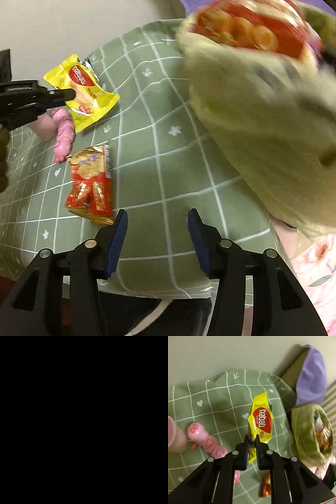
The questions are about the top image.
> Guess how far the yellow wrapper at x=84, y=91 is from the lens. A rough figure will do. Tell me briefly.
Estimated at 0.19m.
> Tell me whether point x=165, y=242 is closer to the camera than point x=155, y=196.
yes
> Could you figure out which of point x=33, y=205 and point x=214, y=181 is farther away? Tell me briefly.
Point x=33, y=205, it's more distant.
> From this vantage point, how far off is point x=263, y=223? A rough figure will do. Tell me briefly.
I'd say 0.12m.
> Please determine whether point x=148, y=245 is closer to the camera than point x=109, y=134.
yes
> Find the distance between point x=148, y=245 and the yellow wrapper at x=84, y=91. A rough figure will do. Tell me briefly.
Straight line: 0.22m.
